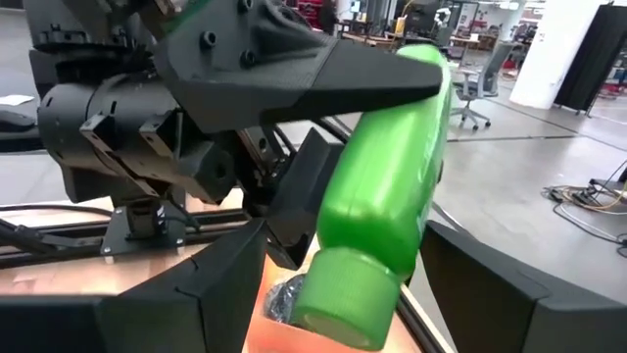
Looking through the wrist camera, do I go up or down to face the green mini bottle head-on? Up
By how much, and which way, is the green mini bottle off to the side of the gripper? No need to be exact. Right by 6 mm
